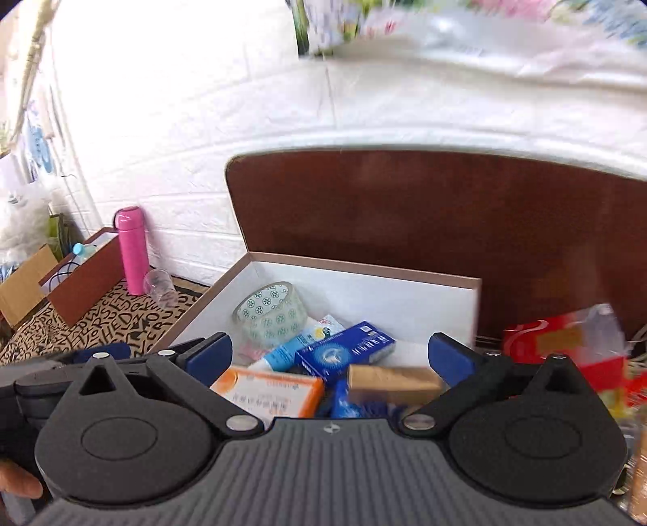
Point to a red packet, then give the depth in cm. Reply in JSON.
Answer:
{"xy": [566, 344], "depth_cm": 22.3}

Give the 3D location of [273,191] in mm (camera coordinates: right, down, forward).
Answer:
(-74, -88, 372)

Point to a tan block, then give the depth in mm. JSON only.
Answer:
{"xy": [392, 378], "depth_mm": 261}

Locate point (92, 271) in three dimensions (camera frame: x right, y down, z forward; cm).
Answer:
(-59.6, 2.5, 57.8)

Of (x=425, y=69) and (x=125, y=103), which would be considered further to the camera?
(x=125, y=103)

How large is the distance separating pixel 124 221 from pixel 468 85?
0.66 metres

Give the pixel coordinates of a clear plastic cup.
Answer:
(160, 287)

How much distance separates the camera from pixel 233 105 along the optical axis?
1.103ft

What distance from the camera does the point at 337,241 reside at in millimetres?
369

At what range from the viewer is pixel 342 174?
1.030 feet

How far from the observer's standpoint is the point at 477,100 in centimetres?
22.5

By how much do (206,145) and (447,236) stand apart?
0.35 metres

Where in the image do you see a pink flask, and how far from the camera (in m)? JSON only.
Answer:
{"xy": [132, 249], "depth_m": 0.561}

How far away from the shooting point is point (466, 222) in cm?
27.9

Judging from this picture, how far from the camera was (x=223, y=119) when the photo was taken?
0.36 meters

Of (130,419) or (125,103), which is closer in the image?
(130,419)

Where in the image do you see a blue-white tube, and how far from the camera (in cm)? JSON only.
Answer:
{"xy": [291, 350], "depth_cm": 35.4}

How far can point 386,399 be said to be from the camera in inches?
10.15

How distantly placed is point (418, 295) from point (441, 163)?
0.14 meters

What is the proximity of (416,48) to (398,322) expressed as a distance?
0.30 m

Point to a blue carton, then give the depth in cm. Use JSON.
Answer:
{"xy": [348, 350], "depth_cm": 33.6}

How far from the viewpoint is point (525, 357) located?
24.9 cm
